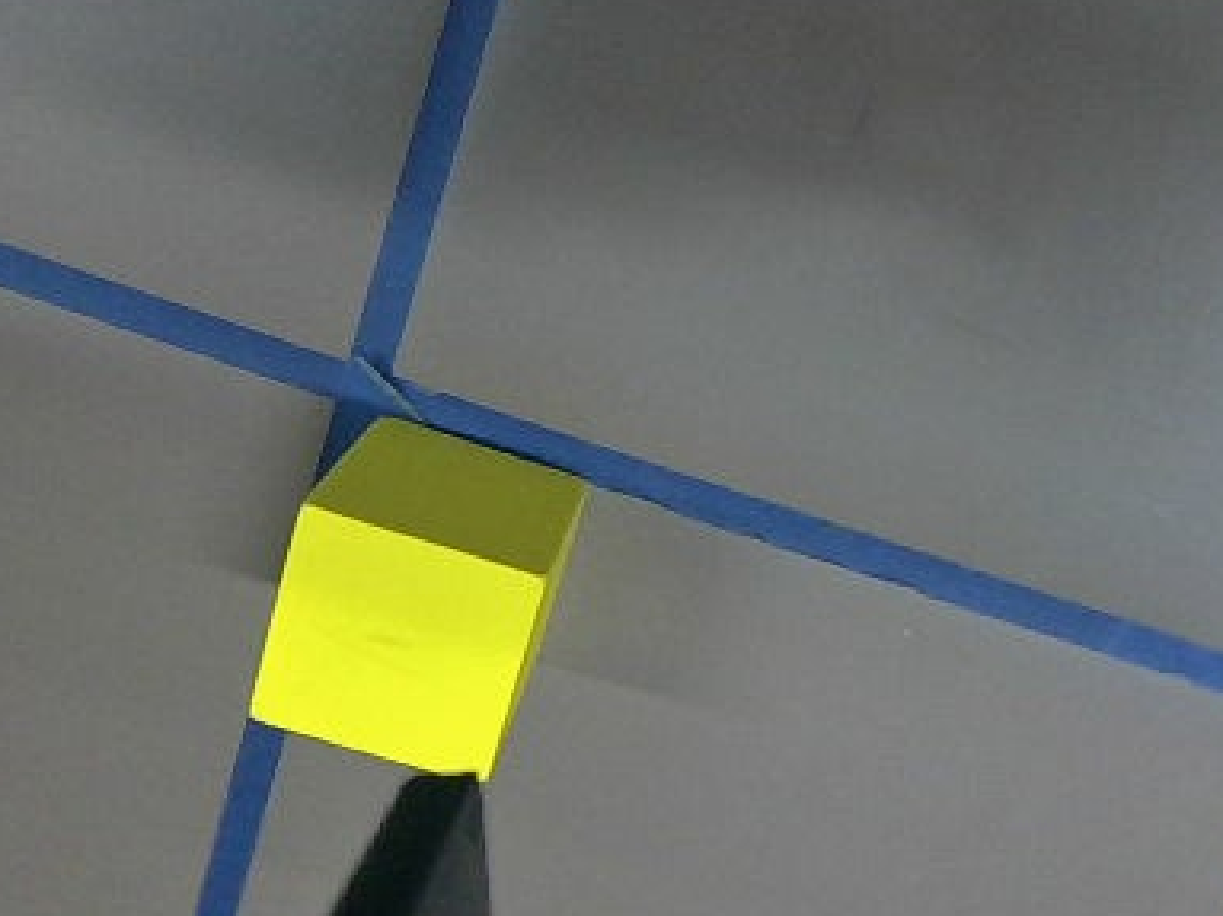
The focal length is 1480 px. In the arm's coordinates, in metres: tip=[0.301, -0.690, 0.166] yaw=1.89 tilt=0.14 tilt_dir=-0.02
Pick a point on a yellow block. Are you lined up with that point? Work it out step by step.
Yellow block: at (429, 547)
Going straight down, the gripper lands at: (903, 347)
Gap right in the image ≈ -0.092 m
Gap up in the image ≈ -0.026 m
Image right, in the arm's axes = (cos(yaw), sin(yaw)) = (cos(1.89), sin(1.89)) = (-0.314, 0.949)
Image up, in the arm's axes = (-sin(yaw), cos(yaw)) = (-0.949, -0.314)
Move = gap right · image right + gap up · image up = -0.092 · (-0.314, 0.949) + (-0.026) · (-0.949, -0.314) = (0.054, -0.079) m
Target = tip + move = (0.301, -0.690) + (0.054, -0.079) = (0.355, -0.769) m
Length of the move = √(0.054² + (-0.079)²) = 0.096 m
Lined up (within 0.02 m)? 0.096 ≥ 0.02, so no
